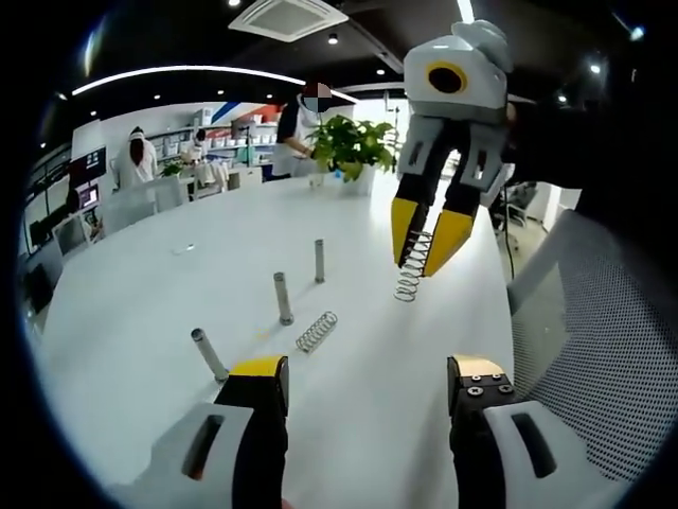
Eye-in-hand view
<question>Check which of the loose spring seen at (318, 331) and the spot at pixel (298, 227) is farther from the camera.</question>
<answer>The spot at pixel (298, 227)</answer>
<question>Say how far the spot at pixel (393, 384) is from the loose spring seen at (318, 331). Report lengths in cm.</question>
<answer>Approx. 9.3 centimeters</answer>
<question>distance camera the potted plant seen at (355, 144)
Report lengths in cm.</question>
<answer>Approx. 75.0 centimeters</answer>
